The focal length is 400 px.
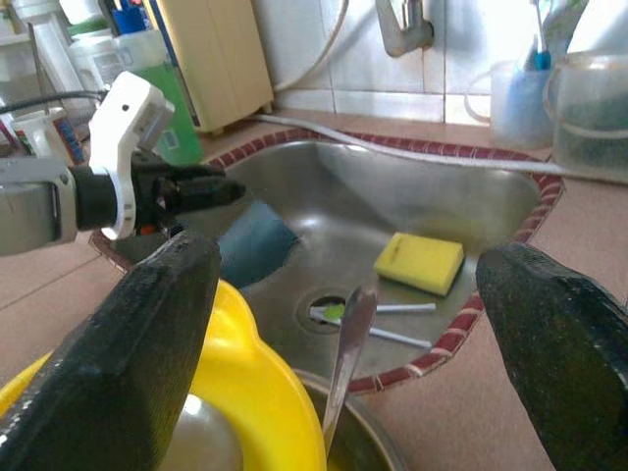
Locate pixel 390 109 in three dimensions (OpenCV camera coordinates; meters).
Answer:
(0.109, -0.173, 0.569)

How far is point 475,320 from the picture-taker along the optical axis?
0.767 ft

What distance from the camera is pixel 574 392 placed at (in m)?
0.07

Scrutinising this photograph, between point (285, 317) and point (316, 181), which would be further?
point (316, 181)

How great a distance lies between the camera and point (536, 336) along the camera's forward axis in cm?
7.6

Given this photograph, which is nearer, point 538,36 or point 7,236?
point 7,236

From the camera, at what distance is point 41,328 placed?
30.6 centimetres

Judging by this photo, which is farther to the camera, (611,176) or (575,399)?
(611,176)

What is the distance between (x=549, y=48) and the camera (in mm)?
350

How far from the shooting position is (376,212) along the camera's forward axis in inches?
22.26

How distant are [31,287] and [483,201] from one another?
0.46 meters

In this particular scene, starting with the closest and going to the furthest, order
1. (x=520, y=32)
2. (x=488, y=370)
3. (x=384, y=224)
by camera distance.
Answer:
(x=488, y=370) < (x=520, y=32) < (x=384, y=224)

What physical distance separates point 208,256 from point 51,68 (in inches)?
40.99

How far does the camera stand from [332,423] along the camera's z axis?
0.17m

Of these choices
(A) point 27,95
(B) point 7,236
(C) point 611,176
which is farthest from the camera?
(A) point 27,95

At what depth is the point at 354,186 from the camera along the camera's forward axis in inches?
22.37

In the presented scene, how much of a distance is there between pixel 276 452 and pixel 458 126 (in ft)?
1.51

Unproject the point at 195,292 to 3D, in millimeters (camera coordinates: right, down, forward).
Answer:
(-25, 14, 83)

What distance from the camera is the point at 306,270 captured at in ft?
1.90

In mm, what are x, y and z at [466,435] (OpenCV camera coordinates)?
(70, 95, 178)

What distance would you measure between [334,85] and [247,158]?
0.18m

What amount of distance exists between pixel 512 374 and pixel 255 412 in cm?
10.3

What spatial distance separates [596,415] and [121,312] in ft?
0.25
